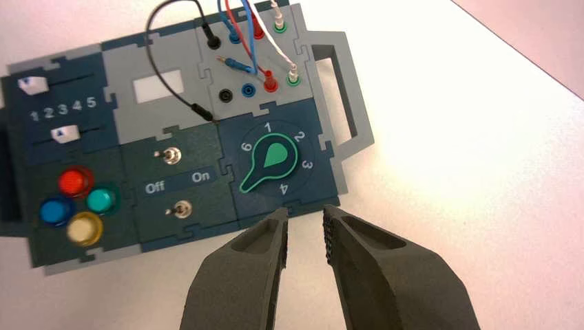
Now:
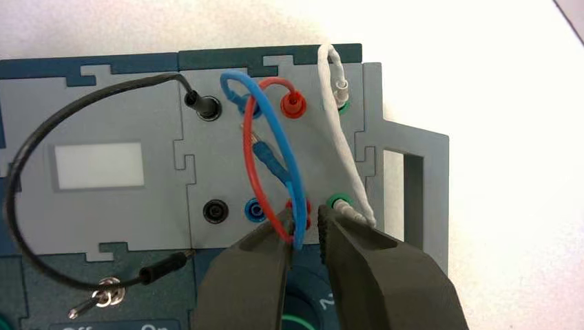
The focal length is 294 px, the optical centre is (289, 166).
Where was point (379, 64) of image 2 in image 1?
[298, 4]
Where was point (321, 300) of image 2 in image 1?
[295, 137]
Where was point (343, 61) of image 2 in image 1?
[279, 5]
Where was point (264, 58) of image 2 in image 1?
[238, 13]
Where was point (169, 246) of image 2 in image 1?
[202, 122]
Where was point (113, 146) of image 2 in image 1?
[165, 73]
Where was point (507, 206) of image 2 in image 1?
[422, 96]
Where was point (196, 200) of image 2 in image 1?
[214, 92]
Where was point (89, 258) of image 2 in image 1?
[157, 139]
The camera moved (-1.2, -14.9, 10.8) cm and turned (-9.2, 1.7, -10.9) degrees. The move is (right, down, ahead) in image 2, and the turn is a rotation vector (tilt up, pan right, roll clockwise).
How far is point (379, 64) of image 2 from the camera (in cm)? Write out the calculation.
In image 1: (298, 4)
Lens distortion: small
With the camera's turn undone = (298, 4) rotated by (9.2, -1.7, 10.9) degrees = (328, -59)
Disparity in y = -59 - 64 = -123 px
Pixels from centre = -59 - 166 = -225 px
Depth = (focal length · move down - pixels from centre · move ahead) / disparity = (294 · (-14.9) - (-225) · 10.8) / (-123) = (-4380.6 - (-2430)) / (-123) = -1950.6 / (-123) = 15.9 cm
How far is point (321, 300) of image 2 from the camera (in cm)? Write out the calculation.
In image 1: (295, 137)
Lens distortion: small
With the camera's turn undone = (295, 137) rotated by (9.2, -1.7, 10.9) degrees = (296, 89)
Disparity in y = 89 - 300 = -211 px
Pixels from centre = 89 - 166 = -77 px
Depth = (focal length · move down - pixels from centre · move ahead) / disparity = (294 · (-14.9) - (-77) · 10.8) / (-211) = (-4380.6 - (-831.6)) / (-211) = -3549 / (-211) = 16.8 cm
